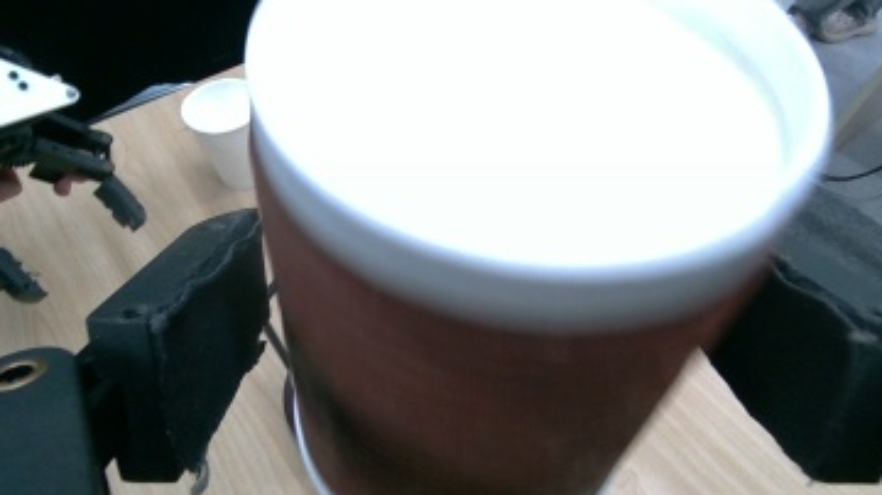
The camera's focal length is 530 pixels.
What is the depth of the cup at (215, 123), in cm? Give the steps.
Real size: about 8.8 cm
Endpoints: (214, 82), (217, 172)
Size in the image = sqrt((217 - 214)^2 + (172 - 82)^2) = 90 px
Distance = focal length * real size / size in the image = 530 * 8.8 / 90 = 51.8 cm
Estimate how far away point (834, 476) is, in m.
0.07
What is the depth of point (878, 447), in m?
0.07
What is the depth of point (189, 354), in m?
0.07
